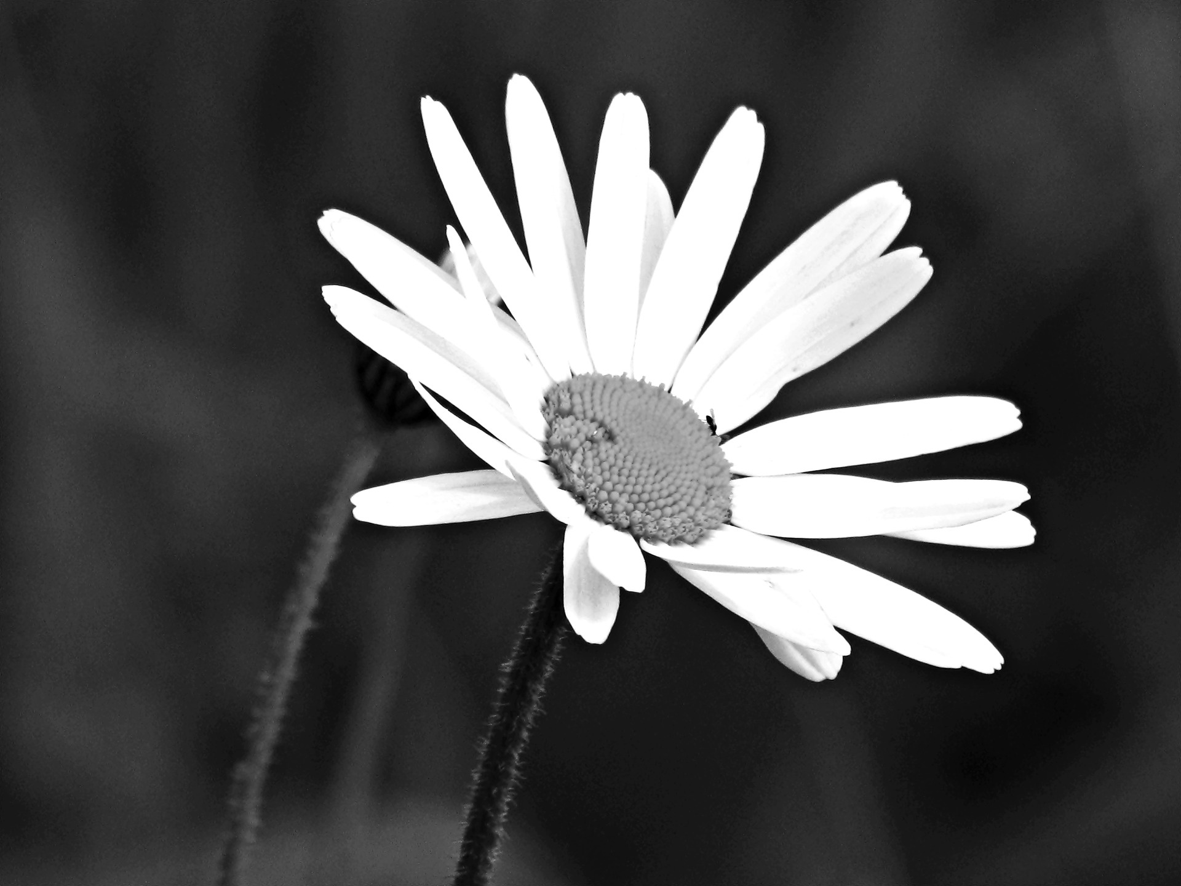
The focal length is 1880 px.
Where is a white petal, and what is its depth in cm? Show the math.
Pixel: (865, 504)
Endpoints: (732, 507), (1028, 498)
Size in the image = sqrt((1028 - 732)^2 + (507 - 498)^2) = 296 px
Real size ≈ 1.8 cm
Depth = focal length * real size / size in the image = 1880 * 1.8 / 296 = 11.4 cm
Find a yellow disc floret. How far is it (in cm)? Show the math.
Pixel: (636, 456)
Endpoints: (547, 392), (724, 520)
Size in the image = sqrt((724 - 547)^2 + (520 - 392)^2) = 218 px
Real size ≈ 1.3 cm
Depth = focal length * real size / size in the image = 1880 * 1.3 / 218 = 11.2 cm
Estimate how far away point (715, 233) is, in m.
0.12
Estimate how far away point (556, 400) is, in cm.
11.7
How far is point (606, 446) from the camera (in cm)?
11.4
